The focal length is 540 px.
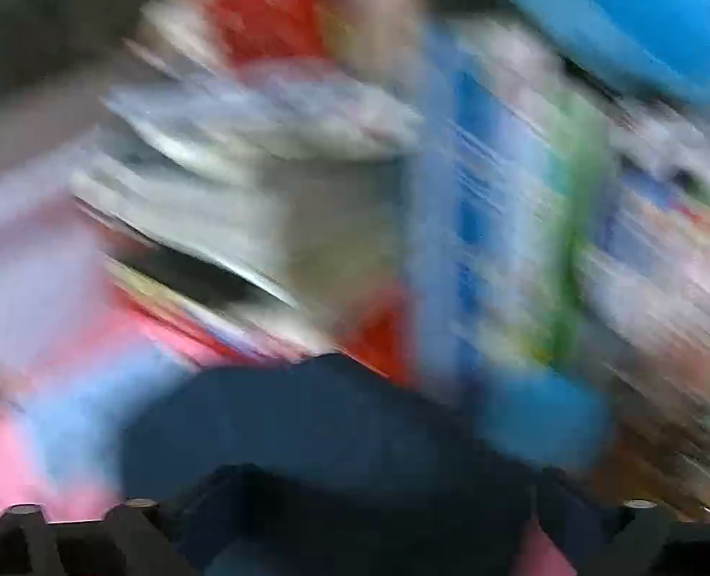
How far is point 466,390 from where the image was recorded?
368mm

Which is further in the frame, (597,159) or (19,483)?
(19,483)

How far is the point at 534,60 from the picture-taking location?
0.859 feet

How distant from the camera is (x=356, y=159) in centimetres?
33.2

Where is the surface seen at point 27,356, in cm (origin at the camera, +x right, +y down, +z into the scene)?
(-35.5, 6.4, 50.2)

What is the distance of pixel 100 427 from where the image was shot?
0.437 metres

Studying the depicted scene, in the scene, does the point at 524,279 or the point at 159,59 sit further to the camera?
the point at 159,59

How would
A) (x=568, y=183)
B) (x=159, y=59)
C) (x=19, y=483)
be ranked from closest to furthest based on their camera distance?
(x=568, y=183) → (x=19, y=483) → (x=159, y=59)

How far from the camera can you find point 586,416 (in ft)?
1.036

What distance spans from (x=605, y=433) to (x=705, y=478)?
0.281 ft

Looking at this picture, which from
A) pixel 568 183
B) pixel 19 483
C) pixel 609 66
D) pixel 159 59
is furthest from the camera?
pixel 159 59

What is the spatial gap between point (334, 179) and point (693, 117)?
0.699 feet

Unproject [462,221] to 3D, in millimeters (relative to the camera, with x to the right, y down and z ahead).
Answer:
(64, -41, 320)

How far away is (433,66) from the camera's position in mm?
282

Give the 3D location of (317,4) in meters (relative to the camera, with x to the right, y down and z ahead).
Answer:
(-0.029, -0.200, 0.341)

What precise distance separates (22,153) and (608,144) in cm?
52.2

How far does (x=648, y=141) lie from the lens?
0.255 metres

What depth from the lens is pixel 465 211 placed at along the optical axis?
0.316 metres

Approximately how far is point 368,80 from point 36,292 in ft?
1.349

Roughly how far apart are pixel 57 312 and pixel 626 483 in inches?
22.20

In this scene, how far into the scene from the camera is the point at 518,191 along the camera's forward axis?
29.7 cm

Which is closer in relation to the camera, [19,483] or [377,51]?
[377,51]

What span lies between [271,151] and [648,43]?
0.713 ft
